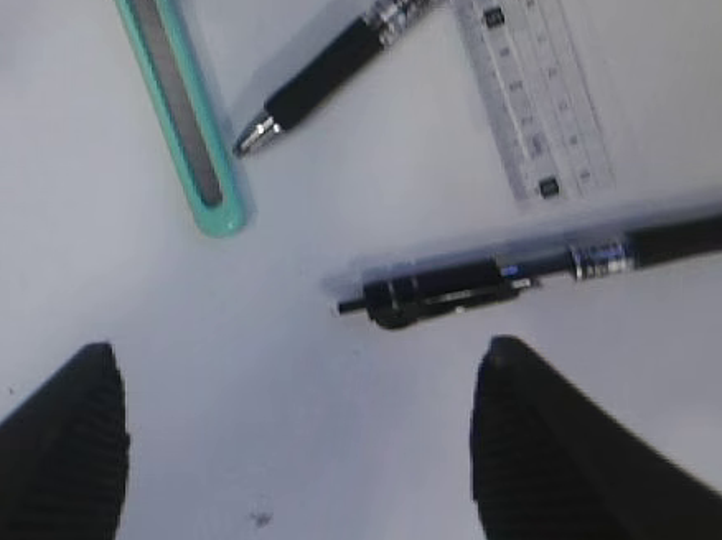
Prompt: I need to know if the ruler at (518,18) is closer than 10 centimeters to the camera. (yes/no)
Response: No.

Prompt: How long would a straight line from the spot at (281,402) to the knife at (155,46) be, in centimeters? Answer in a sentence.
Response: The actual distance between the spot at (281,402) and the knife at (155,46) is close to 12.2 centimeters.

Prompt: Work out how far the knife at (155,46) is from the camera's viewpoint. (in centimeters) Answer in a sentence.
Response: Measured from the camera, the knife at (155,46) is 22.4 centimeters away.

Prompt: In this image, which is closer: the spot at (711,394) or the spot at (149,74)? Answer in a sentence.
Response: Of the spot at (711,394) and the spot at (149,74), the one in front from the camera's view is the spot at (149,74).

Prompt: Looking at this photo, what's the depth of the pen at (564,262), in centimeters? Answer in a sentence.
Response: Seen from the camera, the pen at (564,262) lies at a depth of 25.9 centimeters.

